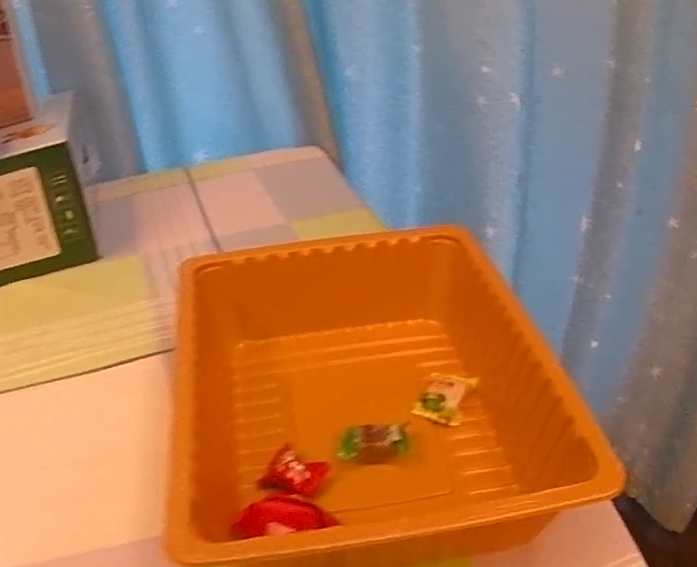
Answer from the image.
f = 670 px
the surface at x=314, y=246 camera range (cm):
50.1
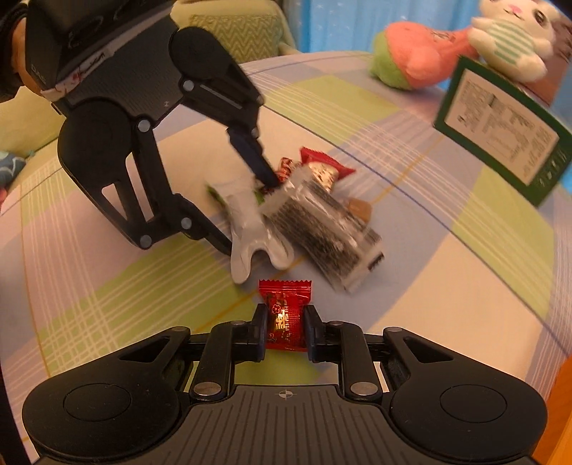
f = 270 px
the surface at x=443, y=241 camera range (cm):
20.7
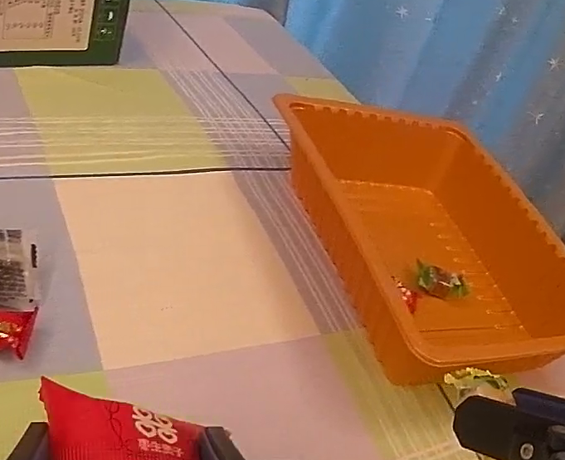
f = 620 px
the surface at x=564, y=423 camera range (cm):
18.0
